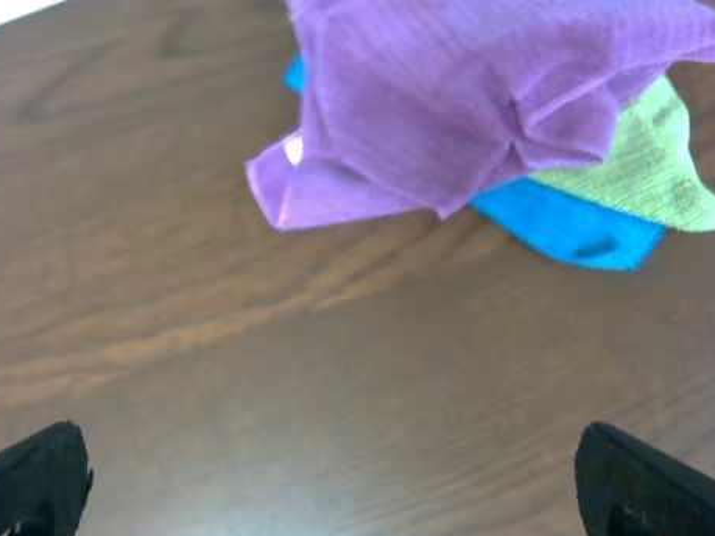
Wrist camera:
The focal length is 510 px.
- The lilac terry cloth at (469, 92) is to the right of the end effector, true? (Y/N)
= Y
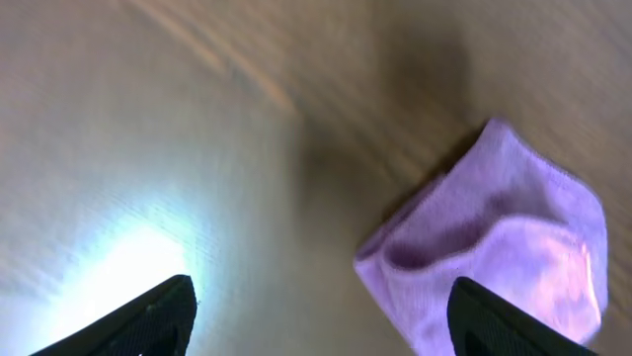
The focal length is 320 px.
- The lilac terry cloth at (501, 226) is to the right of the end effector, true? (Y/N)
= Y
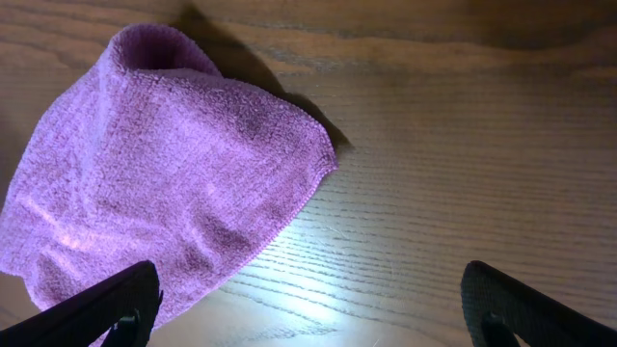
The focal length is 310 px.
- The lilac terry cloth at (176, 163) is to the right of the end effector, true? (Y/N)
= N
